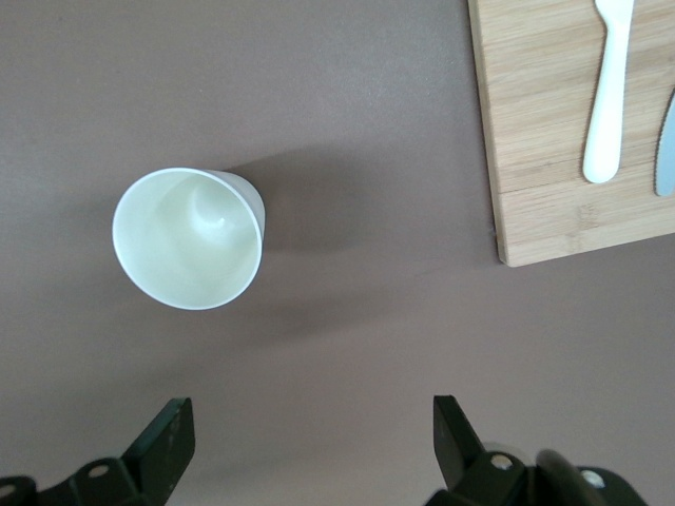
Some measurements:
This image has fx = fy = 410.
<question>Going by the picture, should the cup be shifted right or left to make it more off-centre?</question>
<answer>left</answer>
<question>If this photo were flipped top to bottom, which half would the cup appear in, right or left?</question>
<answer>left</answer>
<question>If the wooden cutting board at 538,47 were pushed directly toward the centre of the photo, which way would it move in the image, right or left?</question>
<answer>left</answer>
